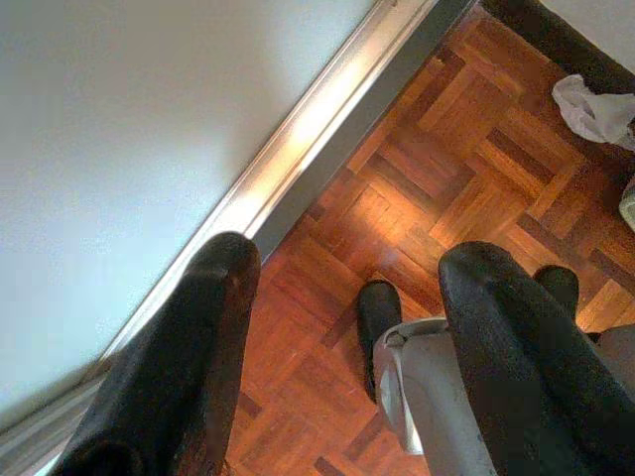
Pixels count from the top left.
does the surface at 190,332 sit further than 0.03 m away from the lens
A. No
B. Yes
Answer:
B. Yes
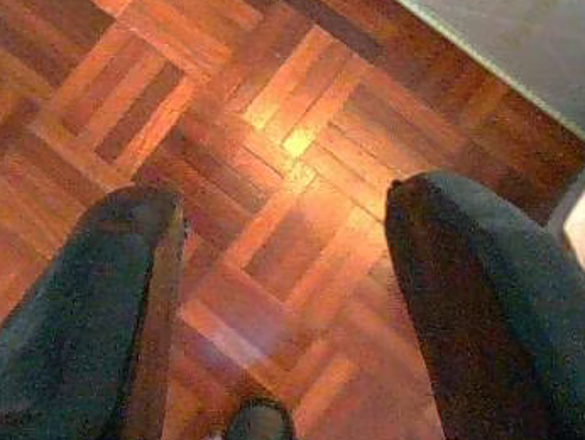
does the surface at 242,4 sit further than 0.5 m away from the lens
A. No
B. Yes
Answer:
B. Yes
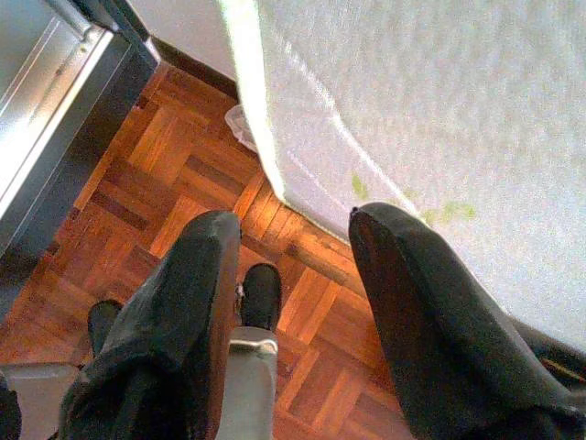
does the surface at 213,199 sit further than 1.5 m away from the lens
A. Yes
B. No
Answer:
B. No
